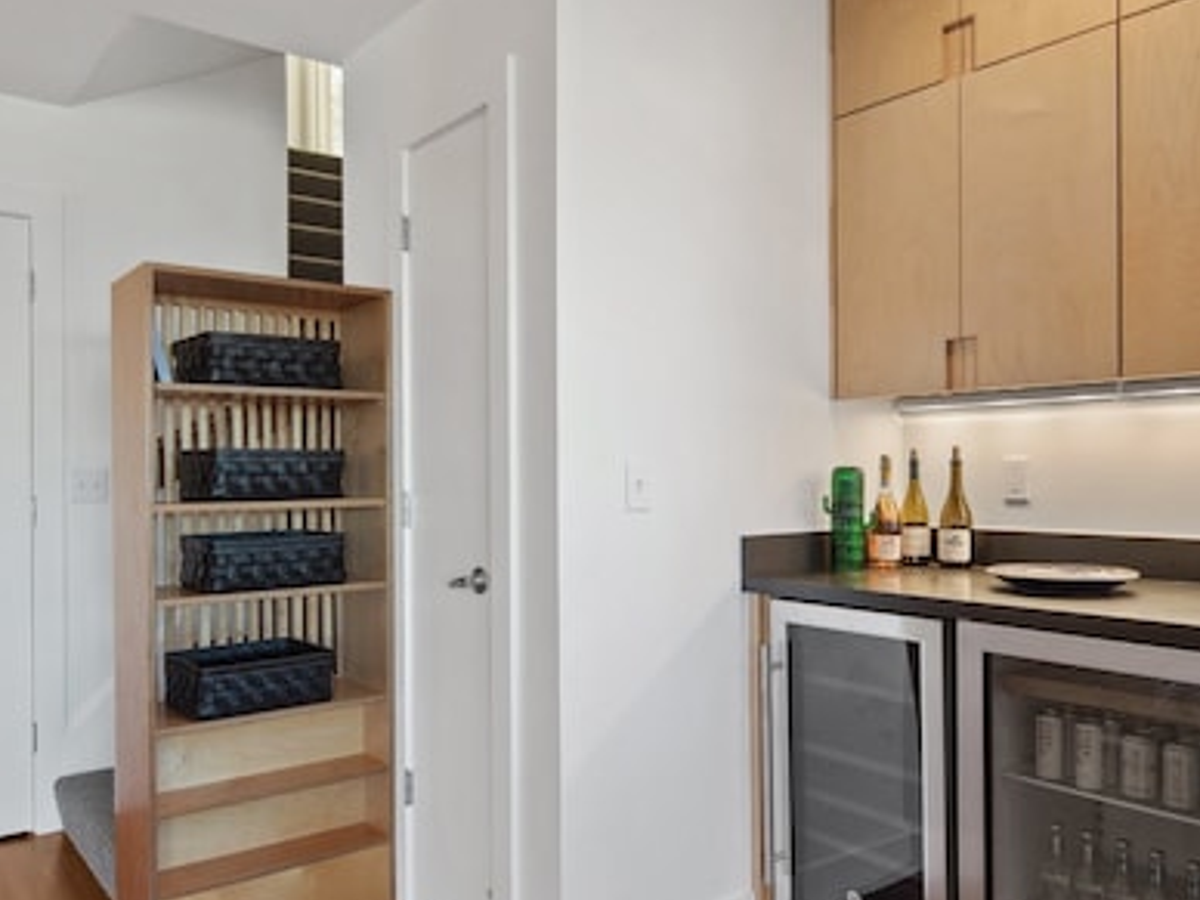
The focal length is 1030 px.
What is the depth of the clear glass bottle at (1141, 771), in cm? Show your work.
Endpoints: (1137, 729), (1137, 801)
True size ≈ 13.7 cm
Size in the image = 801 − 729 = 72 px
Depth = focal length × true size / size in the image = 1030 × 13.7 / 72 = 196.0 cm
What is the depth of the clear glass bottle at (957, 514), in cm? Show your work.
Endpoints: (956, 445), (955, 568)
True size ≈ 32.7 cm
Size in the image = √((956 − 955)² + (568 − 445)²) = 123 px
Depth = focal length × true size / size in the image = 1030 × 32.7 / 123 = 273.8 cm
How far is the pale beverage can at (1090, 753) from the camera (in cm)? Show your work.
Endpoints: (1093, 715), (1091, 792)
True size ≈ 15.1 cm
Size in the image = √((1093 − 1091)² + (792 − 715)²) = 77 px
Depth = focal length × true size / size in the image = 1030 × 15.1 / 77 = 202.0 cm
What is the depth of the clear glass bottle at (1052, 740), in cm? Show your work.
Endpoints: (1050, 706), (1050, 781)
True size ≈ 15.0 cm
Size in the image = 781 − 706 = 75 px
Depth = focal length × true size / size in the image = 1030 × 15.0 / 75 = 206.0 cm
